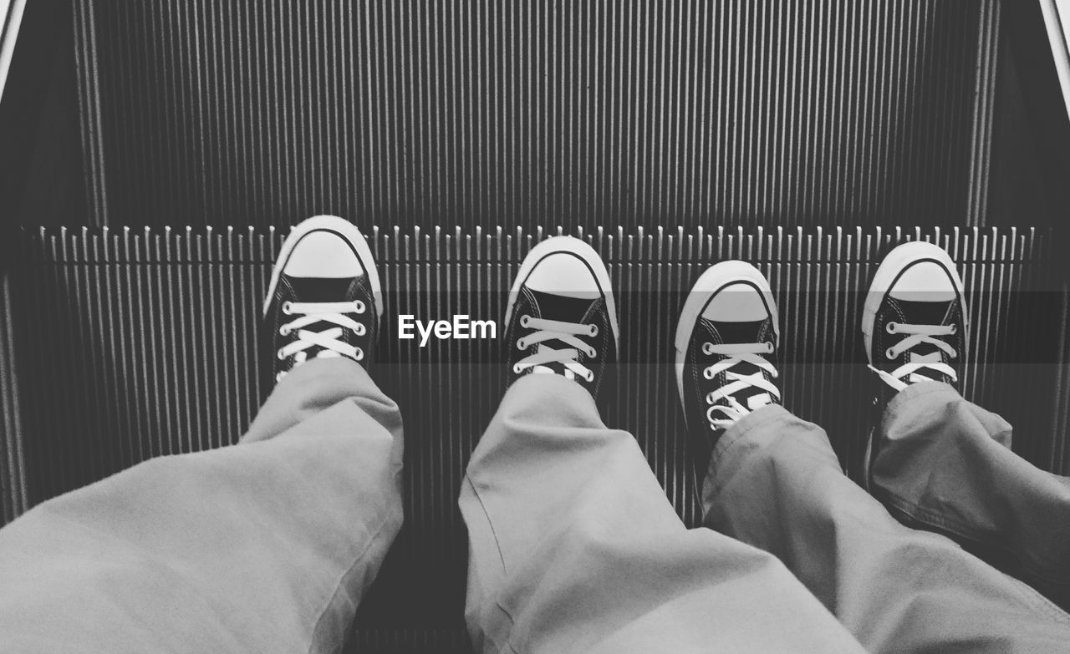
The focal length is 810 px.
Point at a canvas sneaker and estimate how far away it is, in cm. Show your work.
Position in the image: (913, 325)
Endpoints: (868, 481), (929, 244)
Apparent size = sqrt((929 - 868)^2 + (481 - 244)^2) = 245 px
Physical size: about 22.1 cm
Depth = focal length * physical size / apparent size = 810 * 22.1 / 245 = 73.1 cm
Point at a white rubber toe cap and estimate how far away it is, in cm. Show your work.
Position in the image: (323, 256)
Endpoints: (290, 256), (359, 260)
Apparent size = sqrt((359 - 290)^2 + (260 - 256)^2) = 69 px
Physical size: about 6.2 cm
Depth = focal length * physical size / apparent size = 810 * 6.2 / 69 = 72.8 cm
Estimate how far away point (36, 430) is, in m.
0.704
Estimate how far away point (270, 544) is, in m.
0.465
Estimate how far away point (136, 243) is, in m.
0.689
